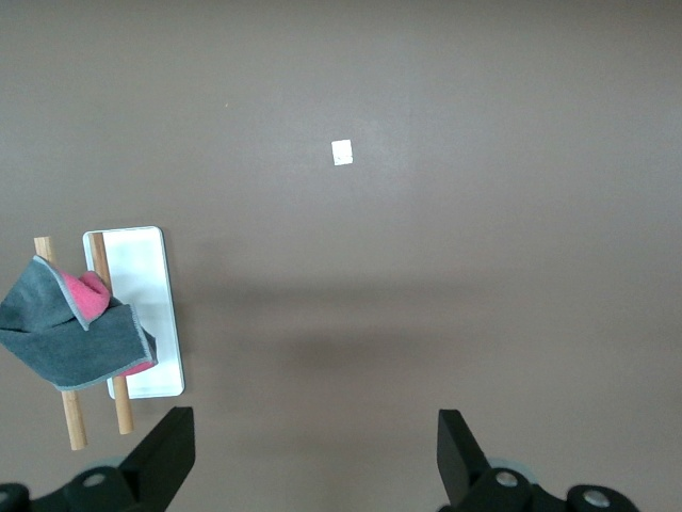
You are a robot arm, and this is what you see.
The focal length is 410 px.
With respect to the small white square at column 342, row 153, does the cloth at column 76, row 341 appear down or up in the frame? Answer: down
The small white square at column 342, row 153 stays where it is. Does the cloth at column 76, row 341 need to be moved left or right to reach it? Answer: right
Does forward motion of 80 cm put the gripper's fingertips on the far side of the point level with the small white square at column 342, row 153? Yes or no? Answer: Yes
